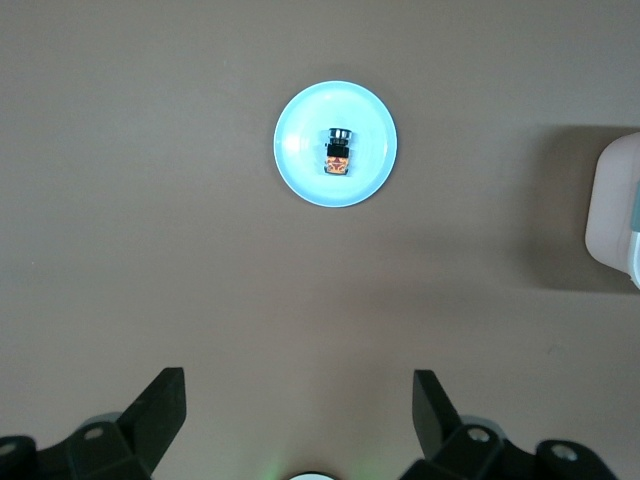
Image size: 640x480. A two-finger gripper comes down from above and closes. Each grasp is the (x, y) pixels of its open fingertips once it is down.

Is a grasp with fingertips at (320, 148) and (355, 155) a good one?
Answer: Yes

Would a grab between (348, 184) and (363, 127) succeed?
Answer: No

